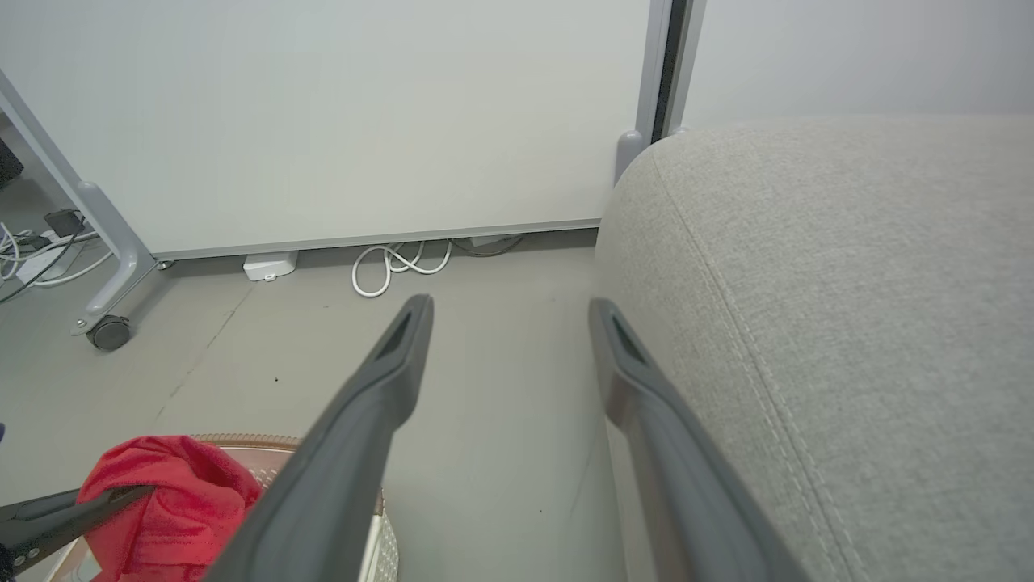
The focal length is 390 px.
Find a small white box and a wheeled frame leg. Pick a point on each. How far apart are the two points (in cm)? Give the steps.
Small white box: pixel (271, 265), depth: about 79.5 cm
Wheeled frame leg: pixel (109, 331), depth: about 67.1 cm
Difference across the image: about 25.8 cm
Depth difference = 79.5 - 67.1 = 12.4 cm
Straight-line distance = sqrt(difference across the image^2 + depth difference^2) = sqrt(25.8^2 + 12.4^2) = 28.6 cm
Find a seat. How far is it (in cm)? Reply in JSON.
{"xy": [848, 284], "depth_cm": 18.5}
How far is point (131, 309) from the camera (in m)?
0.763
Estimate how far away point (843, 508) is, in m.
0.131
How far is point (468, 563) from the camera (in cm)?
41.3
